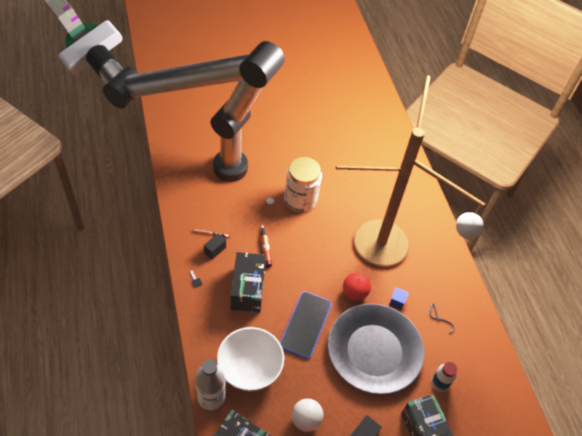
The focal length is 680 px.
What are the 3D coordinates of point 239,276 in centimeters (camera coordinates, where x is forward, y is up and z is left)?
(158.0, -13.5, 11.9)

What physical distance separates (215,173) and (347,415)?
2.367 ft

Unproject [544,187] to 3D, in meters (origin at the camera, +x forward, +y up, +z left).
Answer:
(2.783, 0.126, -1.033)

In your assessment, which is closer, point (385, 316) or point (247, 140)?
point (385, 316)

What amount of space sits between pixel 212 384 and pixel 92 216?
1364 mm

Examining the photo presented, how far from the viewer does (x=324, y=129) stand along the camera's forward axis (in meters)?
1.958

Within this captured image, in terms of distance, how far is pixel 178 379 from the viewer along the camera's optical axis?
220.4cm

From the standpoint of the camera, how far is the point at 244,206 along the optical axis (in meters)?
1.782

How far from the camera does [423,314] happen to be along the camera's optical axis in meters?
1.639

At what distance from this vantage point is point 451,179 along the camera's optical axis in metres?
2.771

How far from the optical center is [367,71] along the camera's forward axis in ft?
6.924

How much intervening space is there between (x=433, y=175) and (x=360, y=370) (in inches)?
18.42

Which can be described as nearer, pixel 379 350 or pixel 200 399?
pixel 200 399

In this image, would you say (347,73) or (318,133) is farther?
(347,73)

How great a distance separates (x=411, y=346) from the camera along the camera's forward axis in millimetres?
1574

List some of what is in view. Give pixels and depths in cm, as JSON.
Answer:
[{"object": "jar", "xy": [303, 184], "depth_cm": 168.9}, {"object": "box", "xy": [67, 18], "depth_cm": 167.2}, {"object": "marker", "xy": [265, 248], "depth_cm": 169.3}]

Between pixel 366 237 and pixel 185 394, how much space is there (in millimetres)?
857

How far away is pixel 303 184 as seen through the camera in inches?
66.48
